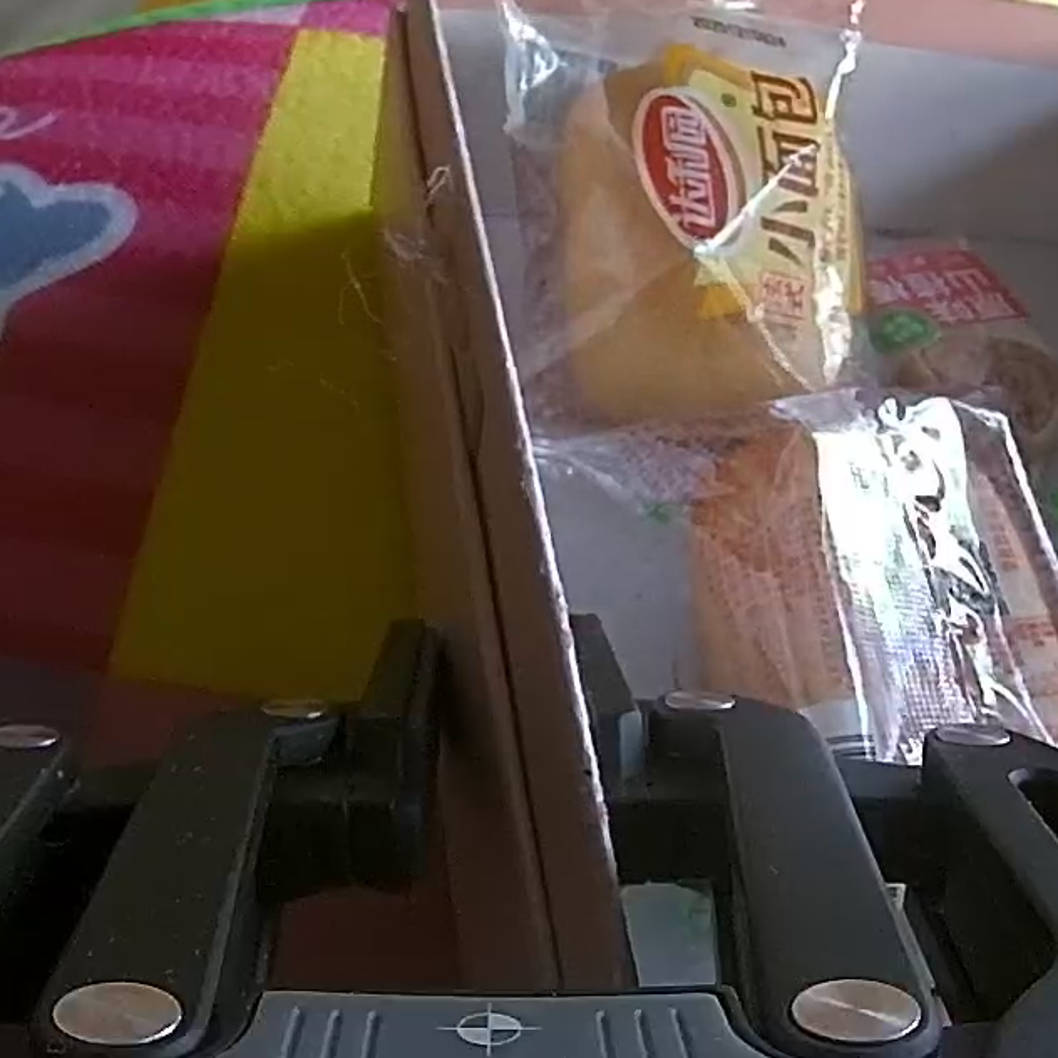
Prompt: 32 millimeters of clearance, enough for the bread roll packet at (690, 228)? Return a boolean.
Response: false

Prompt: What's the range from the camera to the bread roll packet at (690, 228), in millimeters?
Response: 194 millimeters

